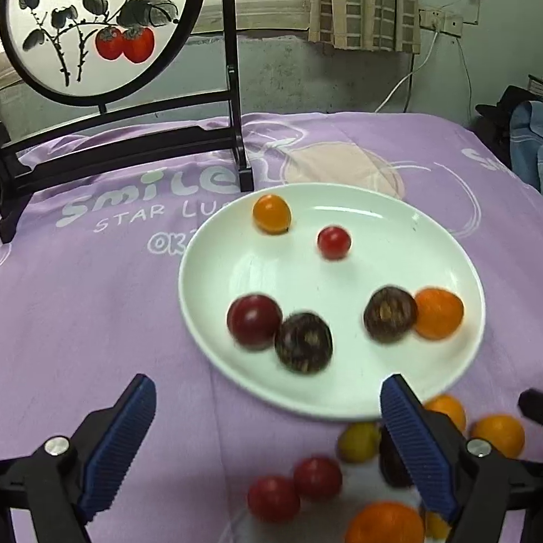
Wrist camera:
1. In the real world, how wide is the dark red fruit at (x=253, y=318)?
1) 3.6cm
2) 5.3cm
1
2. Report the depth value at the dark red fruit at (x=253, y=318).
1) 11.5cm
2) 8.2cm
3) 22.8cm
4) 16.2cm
3
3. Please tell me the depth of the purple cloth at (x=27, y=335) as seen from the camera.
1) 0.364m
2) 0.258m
2
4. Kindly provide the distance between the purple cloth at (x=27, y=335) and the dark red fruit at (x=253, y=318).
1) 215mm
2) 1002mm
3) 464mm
1
